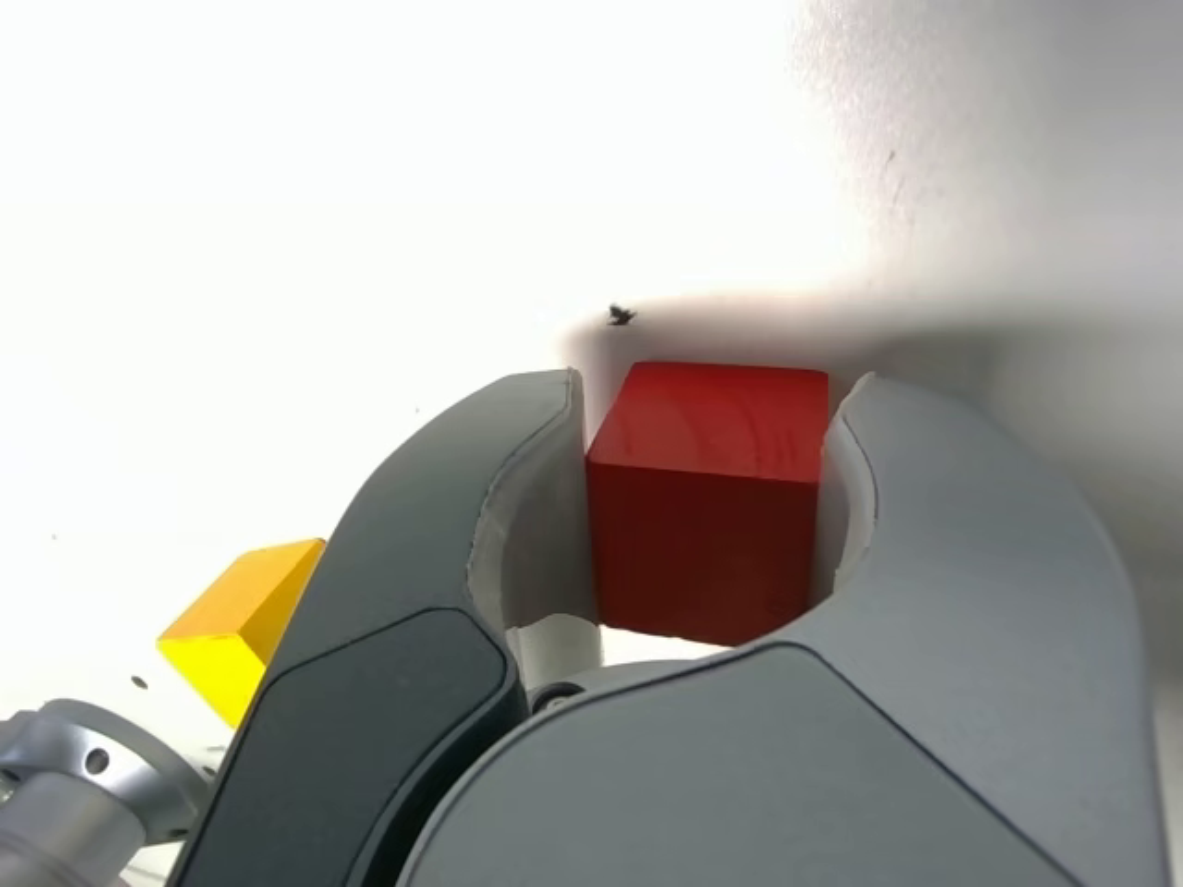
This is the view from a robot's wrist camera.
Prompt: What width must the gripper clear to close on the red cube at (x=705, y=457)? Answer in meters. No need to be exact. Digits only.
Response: 0.04

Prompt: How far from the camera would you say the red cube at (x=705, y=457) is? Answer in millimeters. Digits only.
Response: 116

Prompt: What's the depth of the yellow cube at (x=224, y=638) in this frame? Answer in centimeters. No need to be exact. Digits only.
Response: 19

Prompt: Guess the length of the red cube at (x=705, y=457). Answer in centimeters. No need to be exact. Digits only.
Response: 5

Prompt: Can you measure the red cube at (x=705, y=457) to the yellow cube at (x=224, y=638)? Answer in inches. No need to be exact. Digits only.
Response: 6

